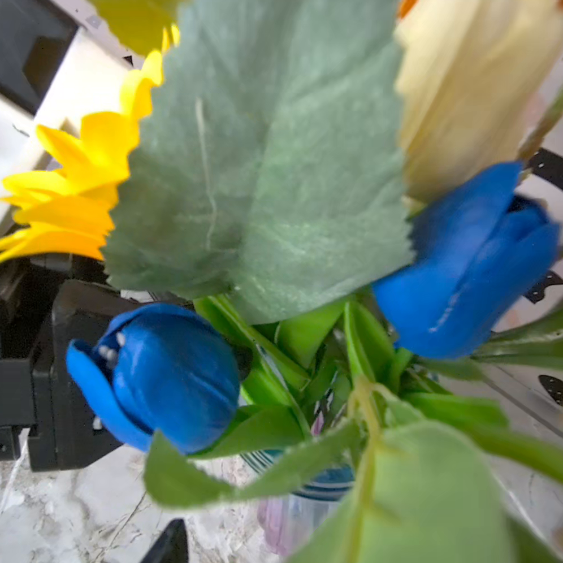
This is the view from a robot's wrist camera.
(1) For the yellow sunflower at pixel (64,199) to have a smaller x coordinate than the small deep-blue rose at pixel (486,251), which way must the x-axis increase across the image: left or right?
Solution: right
(2) Would 'it's to the right of the yellow sunflower at pixel (64,199)' be a correct hint for locating the small deep-blue rose at pixel (486,251) in this photo?
Solution: yes
